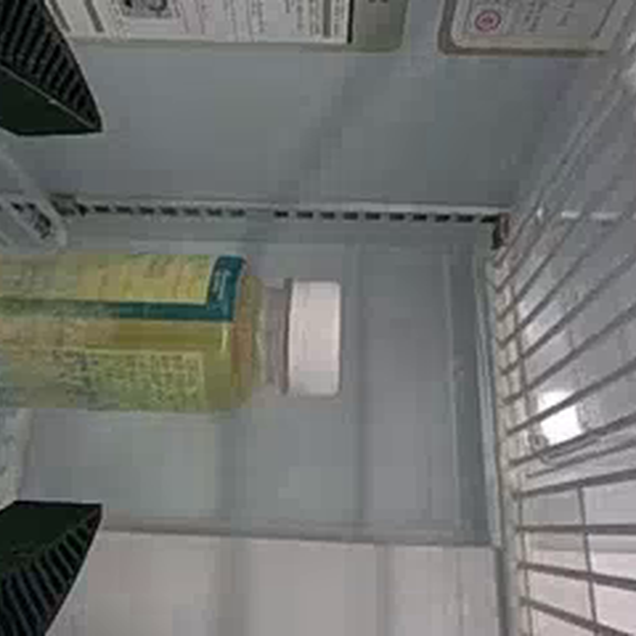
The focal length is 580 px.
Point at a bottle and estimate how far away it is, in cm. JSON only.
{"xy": [117, 332], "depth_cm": 17.8}
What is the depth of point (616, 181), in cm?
20.7
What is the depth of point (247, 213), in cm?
36.0
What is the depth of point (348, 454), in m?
0.34
